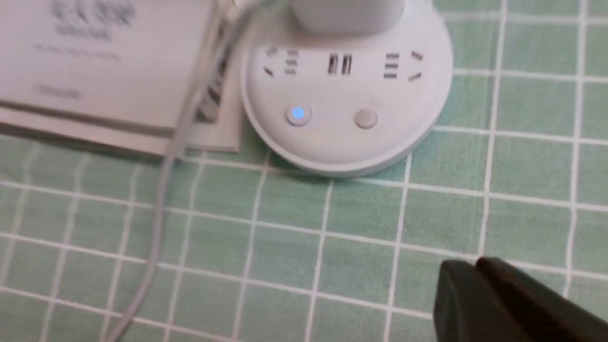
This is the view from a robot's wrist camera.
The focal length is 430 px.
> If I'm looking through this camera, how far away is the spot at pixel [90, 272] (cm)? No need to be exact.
Around 31 centimetres.
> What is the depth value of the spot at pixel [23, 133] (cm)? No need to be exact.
Around 35 centimetres.
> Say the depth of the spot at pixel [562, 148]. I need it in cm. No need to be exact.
Around 27 centimetres.
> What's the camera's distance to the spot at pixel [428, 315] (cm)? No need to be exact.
Around 26 centimetres.
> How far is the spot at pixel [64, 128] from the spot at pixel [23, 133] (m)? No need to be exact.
Around 0.07 metres.
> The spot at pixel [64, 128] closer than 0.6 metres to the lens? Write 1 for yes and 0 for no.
1
